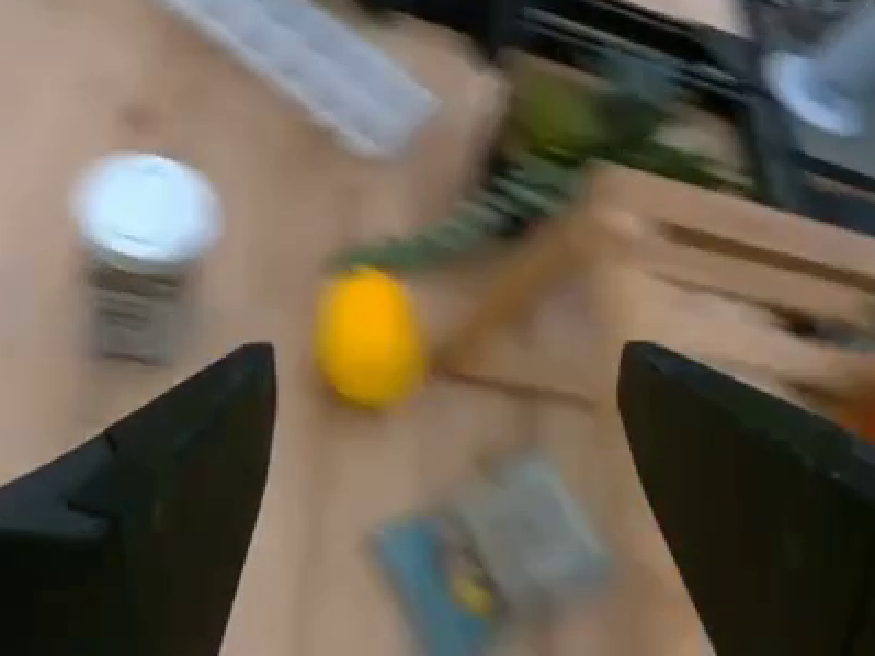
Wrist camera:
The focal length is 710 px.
Reading the scene right to left like a line of text, which comes first, the white-capped jar or the yellow lemon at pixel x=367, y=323? Return JSON. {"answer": "the yellow lemon"}
If objects are stored in an array ordered by image column, with index 0 at the left, which gets the last index: the yellow lemon or the white-capped jar? Return JSON. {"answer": "the yellow lemon"}
